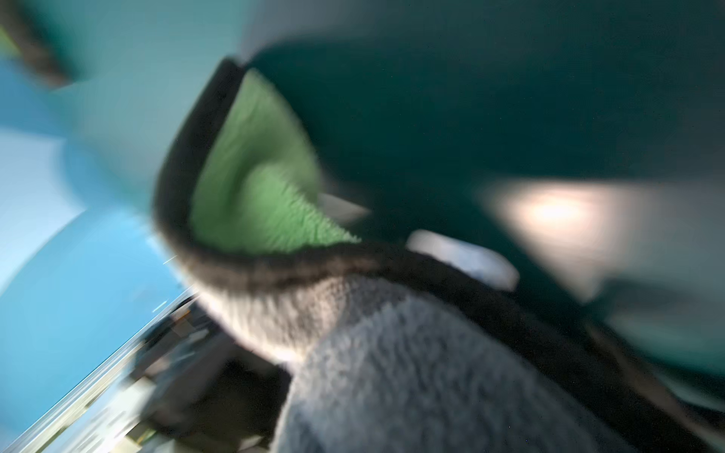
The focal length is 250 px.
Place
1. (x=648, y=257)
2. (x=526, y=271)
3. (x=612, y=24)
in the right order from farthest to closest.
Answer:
1. (x=526, y=271)
2. (x=648, y=257)
3. (x=612, y=24)

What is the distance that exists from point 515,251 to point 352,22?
88mm

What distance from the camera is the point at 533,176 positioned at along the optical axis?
0.234ft

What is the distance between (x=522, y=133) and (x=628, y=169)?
0.93 inches

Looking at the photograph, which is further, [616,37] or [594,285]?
[594,285]

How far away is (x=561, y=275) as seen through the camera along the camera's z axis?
0.089 m

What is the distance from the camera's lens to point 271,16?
7.1cm

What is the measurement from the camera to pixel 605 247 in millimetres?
75

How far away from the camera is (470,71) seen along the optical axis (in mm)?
61

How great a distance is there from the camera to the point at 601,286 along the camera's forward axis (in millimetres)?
84

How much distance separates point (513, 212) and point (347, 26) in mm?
72

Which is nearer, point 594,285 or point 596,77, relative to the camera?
point 596,77

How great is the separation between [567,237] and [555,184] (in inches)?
0.79

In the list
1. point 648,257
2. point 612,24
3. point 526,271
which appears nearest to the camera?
point 612,24

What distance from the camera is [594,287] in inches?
3.37

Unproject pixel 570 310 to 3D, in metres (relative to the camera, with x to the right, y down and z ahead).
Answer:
(0.080, 0.031, 0.097)

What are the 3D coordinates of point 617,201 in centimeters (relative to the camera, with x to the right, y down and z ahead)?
(6.6, -0.5, 6.4)

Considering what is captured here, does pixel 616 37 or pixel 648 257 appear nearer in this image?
pixel 616 37

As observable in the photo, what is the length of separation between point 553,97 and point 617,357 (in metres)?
0.096

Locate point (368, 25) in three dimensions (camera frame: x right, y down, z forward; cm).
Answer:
(0.2, -4.6, 6.3)

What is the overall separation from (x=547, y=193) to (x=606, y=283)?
1.50 inches

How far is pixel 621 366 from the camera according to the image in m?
0.092

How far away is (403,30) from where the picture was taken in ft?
0.199
